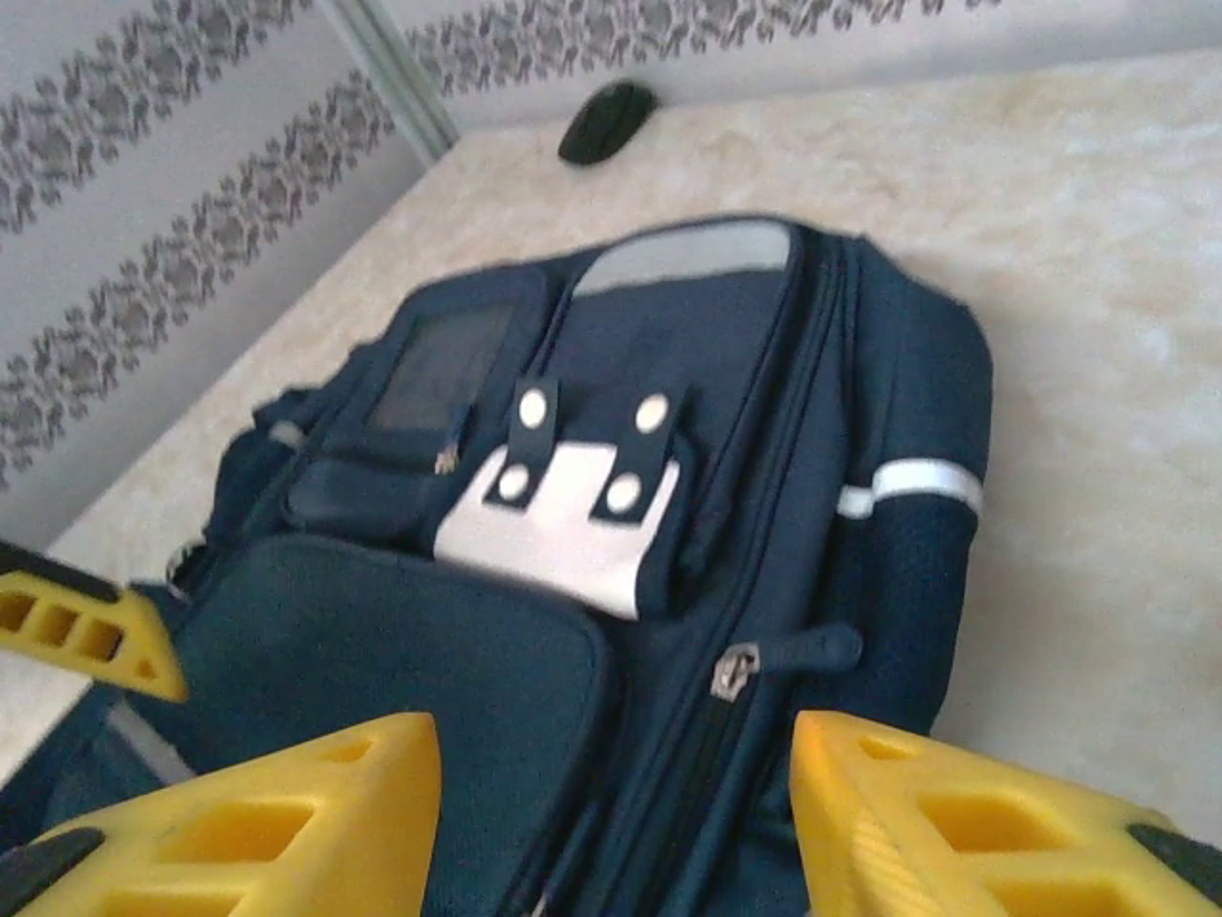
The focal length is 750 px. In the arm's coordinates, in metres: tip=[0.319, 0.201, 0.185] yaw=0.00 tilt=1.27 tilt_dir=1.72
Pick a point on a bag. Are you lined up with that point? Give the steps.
Bag: pixel (881, 381)
Spot straight below the gripper: below the image
Offset right in the image ≈ 0.055 m
Offset up in the image ≈ 0.167 m
Image right, in the arm's axes = (cos(yaw), sin(yaw)) = (cos(0.00), sin(0.00)) = (1.000, 0.000)
Image up, in the arm's axes = (-sin(yaw), cos(yaw)) = (0.000, 1.000)
Move = offset right · image right + offset up · image up = 0.055 · (1.000, 0.000) + 0.167 · (0.000, 1.000) = (0.055, 0.167) m
New position = tip + move = (0.319, 0.201) + (0.055, 0.167) = (0.374, 0.368) m
Length of the move = √(0.055² + 0.167²) = 0.176 m
Lined up (within 0.02 m)? 0.176 ≥ 0.02, so no
